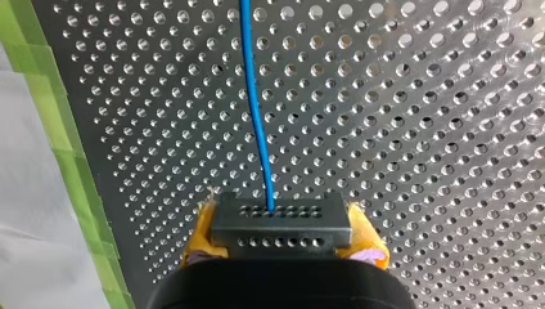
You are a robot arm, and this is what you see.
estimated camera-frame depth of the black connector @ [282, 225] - 11 cm
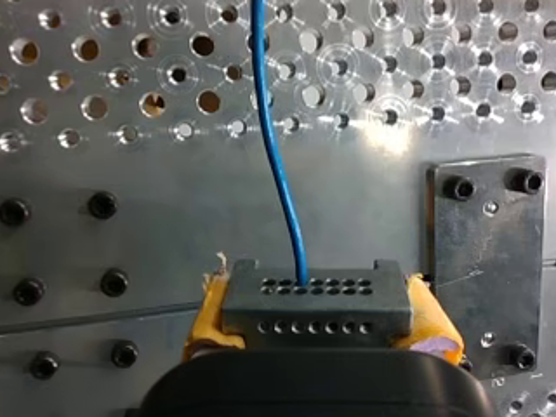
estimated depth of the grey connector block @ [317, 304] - 11 cm
